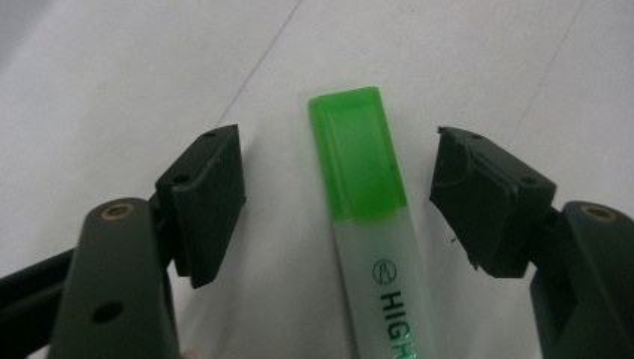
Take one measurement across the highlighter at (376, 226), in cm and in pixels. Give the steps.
Physical span ≈ 2.3 cm
Endpoints: (334, 235), (410, 220)
Apparent span = √((410 - 334)² + (235 - 220)²) = 77 px
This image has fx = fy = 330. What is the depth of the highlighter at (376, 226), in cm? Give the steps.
Distance from the camera = focal length × physical span / apparent span = 330 × 2.3 / 77 = 9.9 cm
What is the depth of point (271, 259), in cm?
10.7
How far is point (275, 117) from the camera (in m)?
0.113
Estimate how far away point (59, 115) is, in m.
0.108
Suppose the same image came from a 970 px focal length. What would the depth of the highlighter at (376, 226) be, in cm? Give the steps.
Distance from the camera = focal length × physical span / apparent span = 970 × 2.3 / 77 = 29.0 cm
